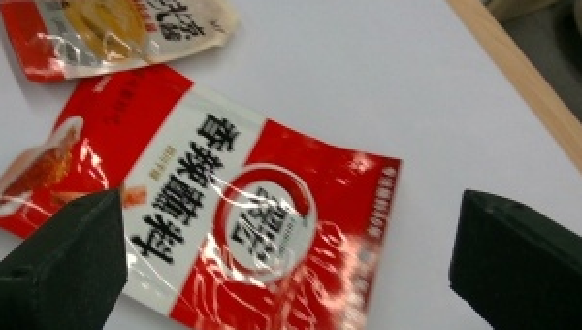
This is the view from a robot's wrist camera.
What's the camera's distance to the spot at pixel (542, 200)? Report lengths in centimetres. Answer: approx. 38.0 cm
Can you tell how far the spot at pixel (161, 329) is from the camera? Report lengths in centimetres. Answer: approx. 22.4 cm
At what distance from the camera does the spot at pixel (115, 266) appear? Report lengths in centimetres. Answer: approx. 8.6 cm
Give an estimate of the distance between the spot at pixel (542, 200) and the spot at pixel (68, 179). Report lengths in centimetres. Answer: approx. 37.3 cm
How far does the camera sit from the spot at pixel (233, 226)? Report lengths in centimetres. Answer: approx. 25.8 cm
Could you estimate how far the spot at pixel (68, 179) is from the camera? Report lengths in centimetres. Answer: approx. 22.4 cm
Give the depth of the spot at pixel (528, 263) relative to the camera. Report lengths in centimetres. Answer: approx. 8.0 cm
20 cm — is the spot at pixel (115, 204) closer than that to the camera? Answer: yes
